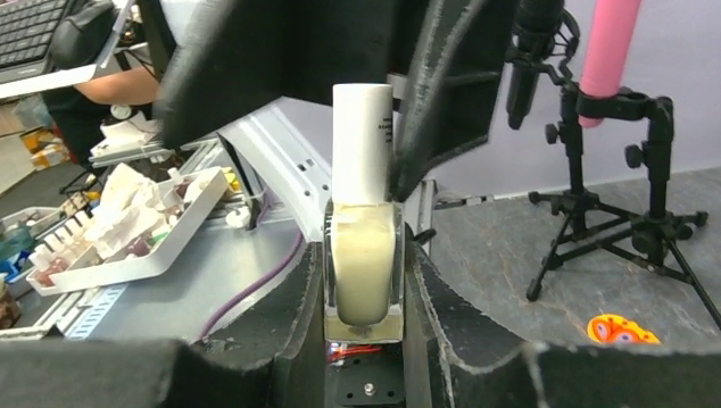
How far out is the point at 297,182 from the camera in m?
0.454

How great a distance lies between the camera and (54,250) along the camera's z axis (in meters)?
0.830

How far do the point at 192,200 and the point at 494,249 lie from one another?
54.0 centimetres

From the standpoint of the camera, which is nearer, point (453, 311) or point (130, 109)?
point (453, 311)

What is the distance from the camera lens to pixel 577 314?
486 millimetres

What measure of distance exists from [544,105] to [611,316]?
351 mm

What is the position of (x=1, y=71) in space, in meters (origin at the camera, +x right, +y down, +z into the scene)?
(-0.450, -0.167, 0.621)

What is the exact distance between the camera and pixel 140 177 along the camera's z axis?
2.917 ft

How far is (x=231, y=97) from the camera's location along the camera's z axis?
0.482 feet

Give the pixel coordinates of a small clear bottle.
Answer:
(362,257)

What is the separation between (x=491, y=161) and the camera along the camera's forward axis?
0.751 m

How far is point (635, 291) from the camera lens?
0.489m

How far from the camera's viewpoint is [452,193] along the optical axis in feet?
2.557

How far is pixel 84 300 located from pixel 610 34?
2.552ft

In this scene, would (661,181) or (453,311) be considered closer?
(453,311)

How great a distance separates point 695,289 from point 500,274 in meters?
0.190

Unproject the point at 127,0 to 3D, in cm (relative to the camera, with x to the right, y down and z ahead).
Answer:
(-29.0, -25.4, 61.2)

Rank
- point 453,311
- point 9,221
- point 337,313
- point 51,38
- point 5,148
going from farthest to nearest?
point 5,148 → point 9,221 → point 51,38 → point 337,313 → point 453,311
